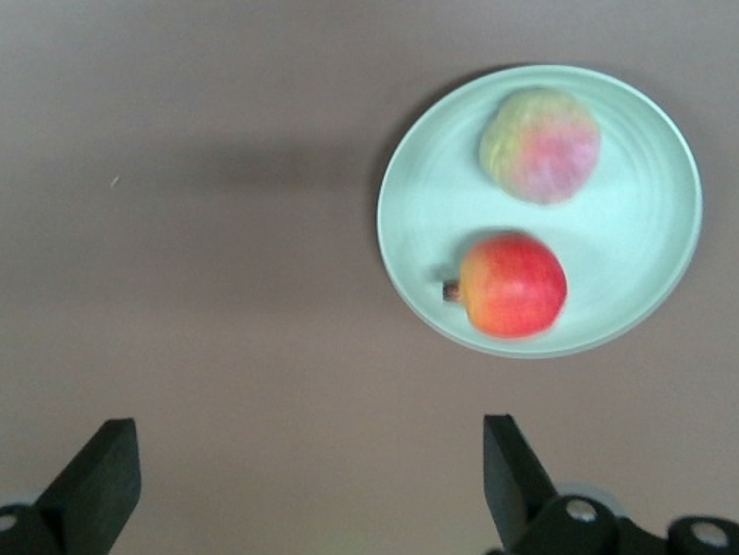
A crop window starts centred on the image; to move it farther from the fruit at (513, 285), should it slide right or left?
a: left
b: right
a: left
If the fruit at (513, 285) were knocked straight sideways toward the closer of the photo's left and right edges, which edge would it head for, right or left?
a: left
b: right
b: right
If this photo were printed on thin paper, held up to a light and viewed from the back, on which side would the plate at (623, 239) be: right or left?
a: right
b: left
b: left
